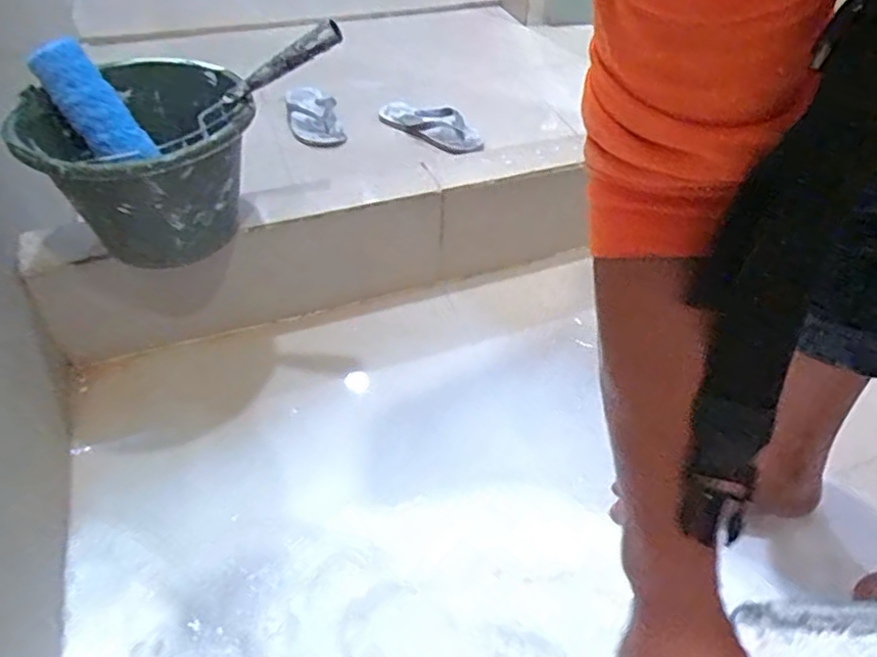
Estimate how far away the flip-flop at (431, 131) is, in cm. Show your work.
Opposite edges: (385, 105), (482, 150)
Actual span ≈ 21.8 cm
Span in the image = √((482 - 385)² + (150 - 105)²) = 107 px
Focal length ≈ 660 px
Depth = focal length · actual span / span in the image = 660 · 21.8 / 107 = 134.5 cm
